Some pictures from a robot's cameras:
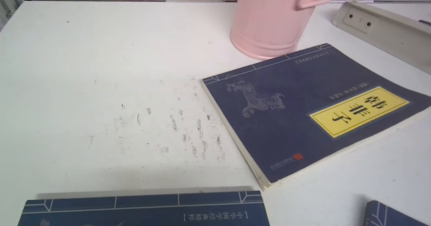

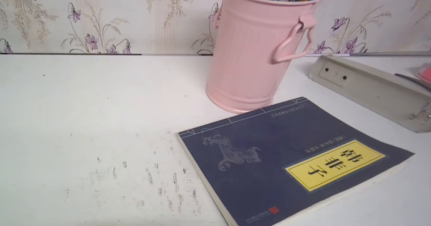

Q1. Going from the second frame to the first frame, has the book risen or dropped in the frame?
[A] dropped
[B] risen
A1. [B] risen

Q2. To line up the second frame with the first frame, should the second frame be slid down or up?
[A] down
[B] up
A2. [B] up

